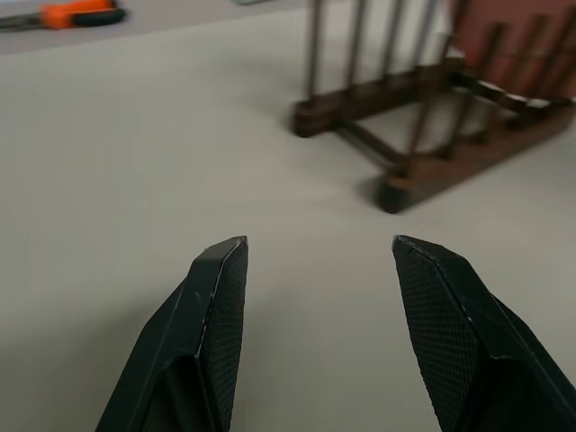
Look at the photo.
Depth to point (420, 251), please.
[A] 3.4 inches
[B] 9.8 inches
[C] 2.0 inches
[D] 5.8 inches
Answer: A
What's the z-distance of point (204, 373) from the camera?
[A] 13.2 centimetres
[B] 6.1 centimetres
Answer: B
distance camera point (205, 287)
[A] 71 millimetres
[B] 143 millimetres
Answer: A
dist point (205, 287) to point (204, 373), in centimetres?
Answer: 1.7 centimetres
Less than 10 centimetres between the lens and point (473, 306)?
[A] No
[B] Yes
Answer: B
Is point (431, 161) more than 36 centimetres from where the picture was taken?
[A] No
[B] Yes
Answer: A
